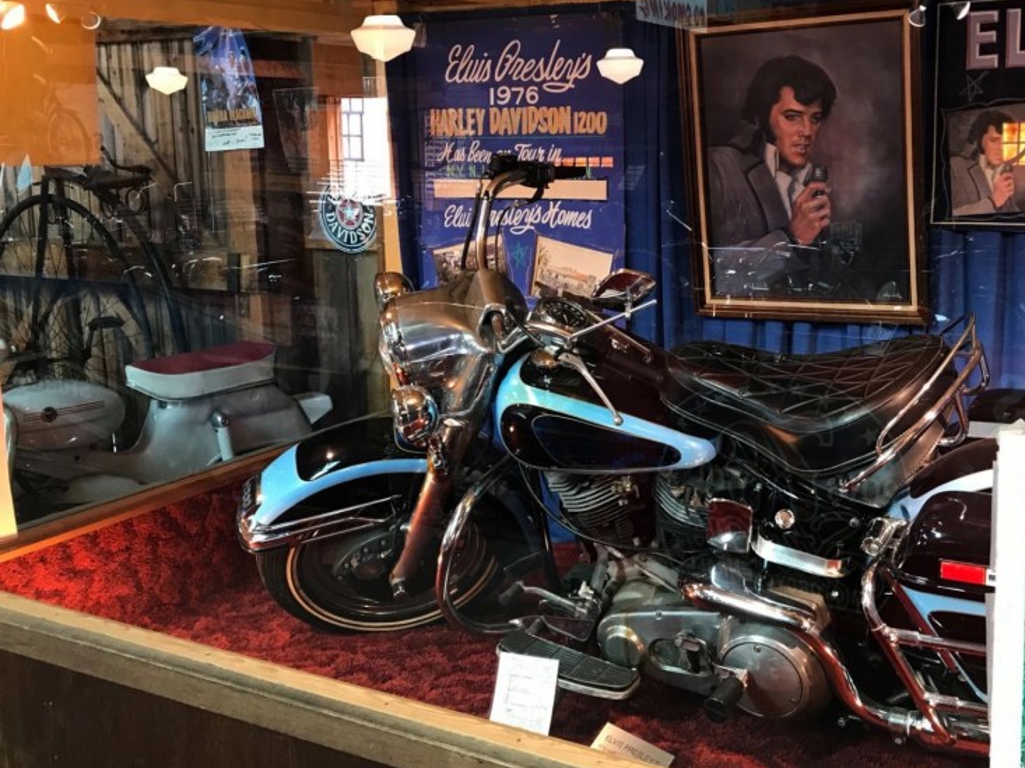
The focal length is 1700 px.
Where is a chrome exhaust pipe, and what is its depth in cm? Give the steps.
Pixel: (831, 665)
Edge pixels: (688, 581), (985, 751)
Size in the image = sqrt((985 - 688)^2 + (751 - 581)^2) = 342 px
Real size ≈ 82.0 cm
Depth = focal length * real size / size in the image = 1700 * 82.0 / 342 = 407.6 cm
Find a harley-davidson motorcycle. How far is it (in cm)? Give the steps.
Pixel: (659, 498)
Edge pixels: (281, 456), (987, 554)
Size in the image = sqrt((987 - 281)^2 + (554 - 456)^2) = 713 px
Real size ≈ 180.4 cm
Depth = focal length * real size / size in the image = 1700 * 180.4 / 713 = 430.1 cm
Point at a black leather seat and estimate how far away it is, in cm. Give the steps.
Pixel: (804, 397)
Edge pixels: (662, 397), (947, 386)
Size in the image = sqrt((947 - 662)^2 + (397 - 386)^2) = 285 px
Real size ≈ 66.9 cm
Depth = focal length * real size / size in the image = 1700 * 66.9 / 285 = 399.1 cm
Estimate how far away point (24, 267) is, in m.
5.332
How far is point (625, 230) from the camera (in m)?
4.302
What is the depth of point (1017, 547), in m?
3.274
